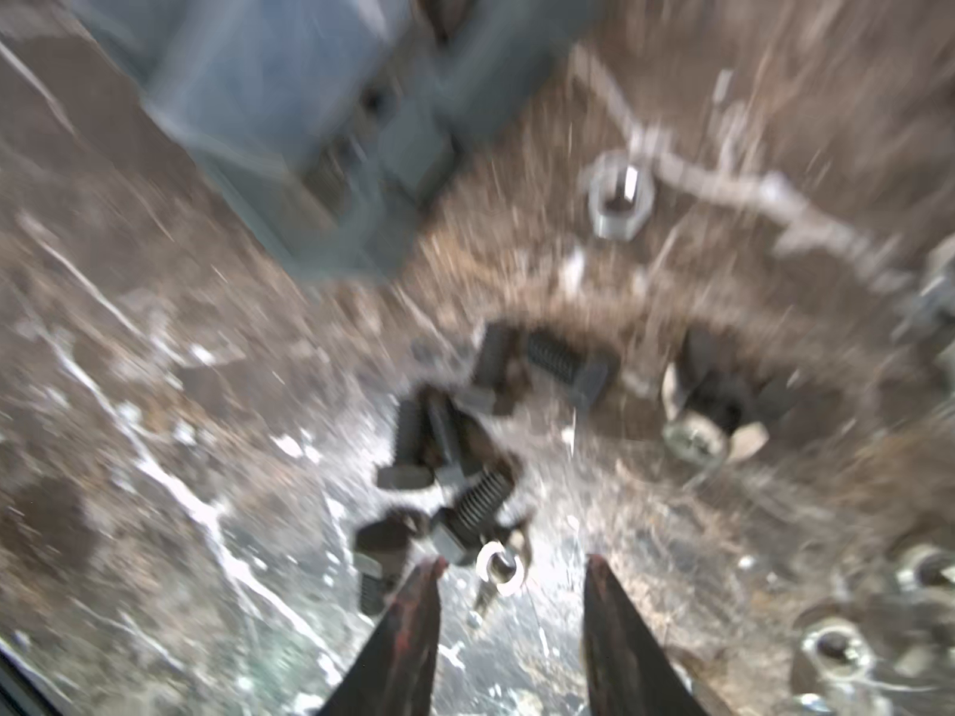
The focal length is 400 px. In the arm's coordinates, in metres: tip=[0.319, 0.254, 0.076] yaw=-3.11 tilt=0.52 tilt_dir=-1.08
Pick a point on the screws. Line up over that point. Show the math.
Screws: at (477, 503)
Spot straight below the gripper: (551, 492)
Offset right in the image: about -0.026 m
Offset up in the image: about -0.001 m
Image right, in the arm's axes = (cos(yaw), sin(yaw)) = (cos(-3.11), sin(-3.11)) = (-1.000, -0.032)
Image up, in the arm's axes = (-sin(yaw), cos(yaw)) = (0.032, -1.000)
Move = offset right * image right + offset up * image up = -0.026 * (-1.000, -0.032) + (-0.001) * (0.032, -1.000) = (0.026, 0.002) m
Goal = tip + move = (0.319, 0.254) + (0.026, 0.002) = (0.345, 0.256) m
Length of the move = sqrt(0.026^2 + 0.002^2) = 0.026 m
Lined up already (within 0.02 m)? 0.026 >= 0.02, so no
